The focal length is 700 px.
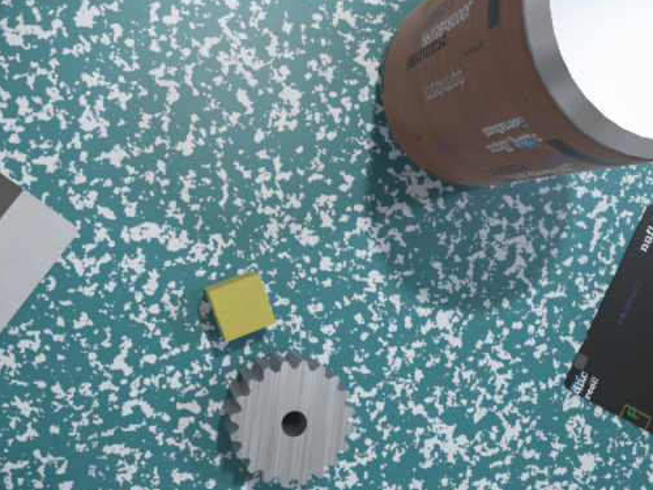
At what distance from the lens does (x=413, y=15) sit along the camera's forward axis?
246 mm

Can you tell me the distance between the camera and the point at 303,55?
25.9 centimetres

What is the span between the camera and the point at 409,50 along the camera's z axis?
23.4 cm

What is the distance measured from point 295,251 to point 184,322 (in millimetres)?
47

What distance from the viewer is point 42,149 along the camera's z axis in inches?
9.33

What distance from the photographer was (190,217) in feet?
0.818

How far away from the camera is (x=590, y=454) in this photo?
11.48 inches

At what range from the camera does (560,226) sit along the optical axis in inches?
11.26

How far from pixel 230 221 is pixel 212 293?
0.031 m

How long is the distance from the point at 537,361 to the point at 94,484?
0.176m

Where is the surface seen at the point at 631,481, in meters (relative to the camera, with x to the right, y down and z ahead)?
(0.131, 0.102, 0.297)

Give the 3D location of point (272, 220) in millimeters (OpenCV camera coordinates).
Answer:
(-20, -9, 256)

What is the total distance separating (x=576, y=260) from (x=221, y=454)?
6.36 inches

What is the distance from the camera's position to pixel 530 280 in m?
0.283

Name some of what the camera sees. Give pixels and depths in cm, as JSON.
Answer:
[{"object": "can", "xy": [585, 50], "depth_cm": 16.3}, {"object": "block", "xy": [239, 305], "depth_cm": 23.6}, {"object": "gear", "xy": [299, 431], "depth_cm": 24.0}]
